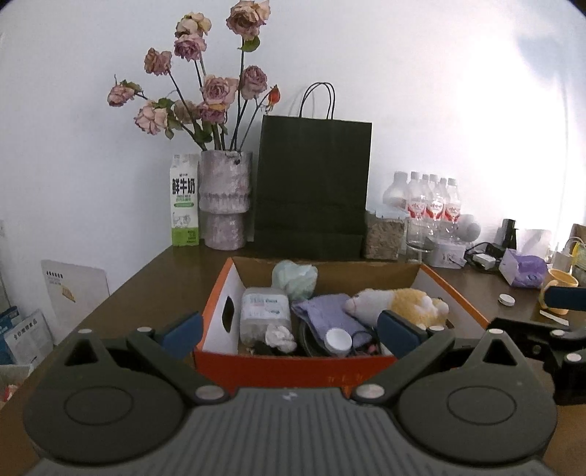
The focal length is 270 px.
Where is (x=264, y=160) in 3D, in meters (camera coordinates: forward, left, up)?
(0.597, 0.059, 0.191)

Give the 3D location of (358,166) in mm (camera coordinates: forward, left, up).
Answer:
(584, -153, 178)

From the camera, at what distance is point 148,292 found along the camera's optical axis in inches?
17.24

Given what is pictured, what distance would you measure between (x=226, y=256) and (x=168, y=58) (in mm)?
481

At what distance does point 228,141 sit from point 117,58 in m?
0.539

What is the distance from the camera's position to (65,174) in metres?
0.717

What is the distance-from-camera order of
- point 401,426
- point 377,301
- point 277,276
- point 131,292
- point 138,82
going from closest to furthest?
1. point 401,426
2. point 377,301
3. point 277,276
4. point 131,292
5. point 138,82

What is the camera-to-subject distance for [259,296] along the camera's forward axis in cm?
36.8

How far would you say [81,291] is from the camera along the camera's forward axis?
0.853 meters

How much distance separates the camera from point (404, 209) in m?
0.686

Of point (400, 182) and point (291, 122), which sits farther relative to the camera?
point (400, 182)

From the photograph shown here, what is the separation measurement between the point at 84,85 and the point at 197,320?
1.014 metres

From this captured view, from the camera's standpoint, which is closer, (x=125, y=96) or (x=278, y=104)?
(x=125, y=96)

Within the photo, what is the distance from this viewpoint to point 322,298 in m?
0.360

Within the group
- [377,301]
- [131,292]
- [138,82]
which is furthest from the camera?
[138,82]

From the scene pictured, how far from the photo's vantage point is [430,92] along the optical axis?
61.6cm

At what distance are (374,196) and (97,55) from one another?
1.038 metres

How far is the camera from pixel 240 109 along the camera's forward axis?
53.9 centimetres

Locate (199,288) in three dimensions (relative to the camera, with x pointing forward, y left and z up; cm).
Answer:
(47.5, 16.6, -7.8)

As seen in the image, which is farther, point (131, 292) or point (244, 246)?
point (244, 246)

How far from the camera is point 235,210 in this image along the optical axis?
634 millimetres

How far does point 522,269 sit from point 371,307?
517 mm

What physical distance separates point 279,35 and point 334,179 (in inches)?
17.49
